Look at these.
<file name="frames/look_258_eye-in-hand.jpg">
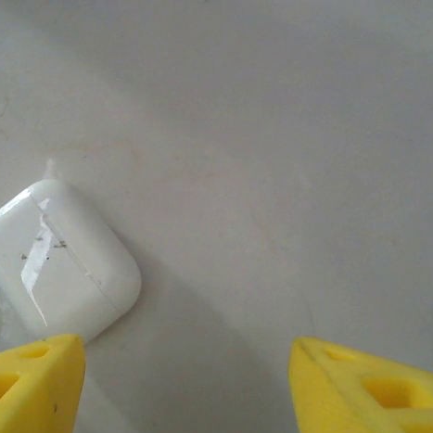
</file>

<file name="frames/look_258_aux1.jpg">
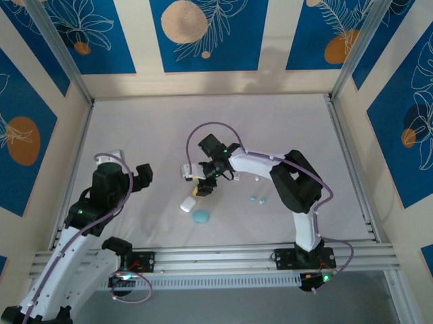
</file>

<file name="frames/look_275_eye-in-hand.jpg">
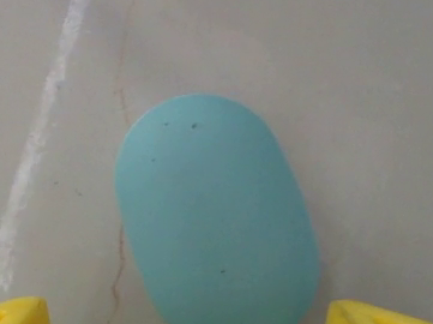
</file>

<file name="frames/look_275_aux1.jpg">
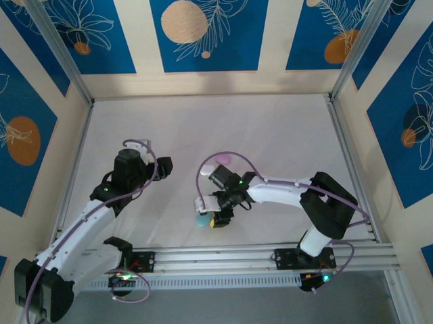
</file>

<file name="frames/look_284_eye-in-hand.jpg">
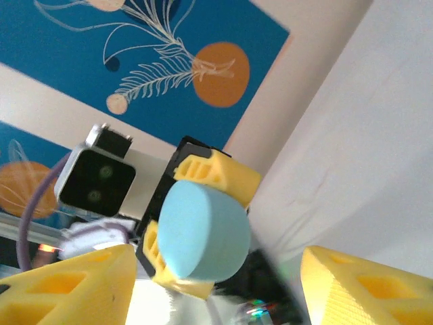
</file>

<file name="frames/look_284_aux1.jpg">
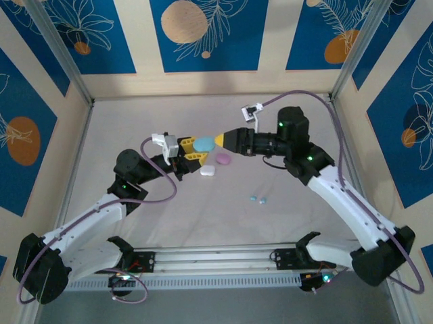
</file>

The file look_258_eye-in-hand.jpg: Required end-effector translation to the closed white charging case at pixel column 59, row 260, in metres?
left: 0.045, up: 0.003, forward: 0.040

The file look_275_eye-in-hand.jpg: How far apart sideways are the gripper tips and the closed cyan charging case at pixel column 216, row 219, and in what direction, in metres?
right: 0.007

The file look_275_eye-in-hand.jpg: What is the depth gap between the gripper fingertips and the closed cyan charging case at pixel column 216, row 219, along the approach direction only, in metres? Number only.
0.026

